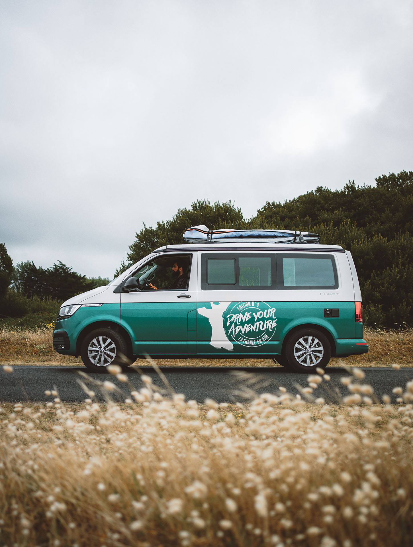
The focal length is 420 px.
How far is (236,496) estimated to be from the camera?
1.93 meters

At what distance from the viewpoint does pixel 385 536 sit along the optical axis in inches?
68.1

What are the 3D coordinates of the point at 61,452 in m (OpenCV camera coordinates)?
(-0.87, 1.08, 2.55)

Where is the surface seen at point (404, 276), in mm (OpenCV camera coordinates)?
(8391, 127, 17953)

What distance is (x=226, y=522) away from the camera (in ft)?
5.10

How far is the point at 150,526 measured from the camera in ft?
6.02

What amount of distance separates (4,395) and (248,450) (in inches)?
153

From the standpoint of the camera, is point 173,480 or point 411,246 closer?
point 173,480

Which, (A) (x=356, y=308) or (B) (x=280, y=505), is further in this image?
(A) (x=356, y=308)

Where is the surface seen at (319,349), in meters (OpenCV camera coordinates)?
(2.00, 1.35, 7.48)

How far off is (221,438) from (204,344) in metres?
4.80

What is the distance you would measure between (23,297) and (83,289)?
572 centimetres

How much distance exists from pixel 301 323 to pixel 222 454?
516 centimetres

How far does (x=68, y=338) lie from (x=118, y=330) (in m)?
0.87

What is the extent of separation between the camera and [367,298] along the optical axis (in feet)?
59.0

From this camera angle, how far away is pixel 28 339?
12688mm

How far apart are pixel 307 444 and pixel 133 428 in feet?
4.48

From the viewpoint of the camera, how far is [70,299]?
25.7 feet

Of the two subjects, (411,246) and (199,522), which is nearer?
(199,522)

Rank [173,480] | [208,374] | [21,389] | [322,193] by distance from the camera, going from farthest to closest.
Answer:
[322,193], [208,374], [21,389], [173,480]

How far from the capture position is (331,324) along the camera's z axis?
7457 millimetres

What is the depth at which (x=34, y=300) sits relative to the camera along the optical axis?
29.0 m

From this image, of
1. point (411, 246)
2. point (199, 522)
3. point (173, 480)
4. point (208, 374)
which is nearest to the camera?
point (199, 522)
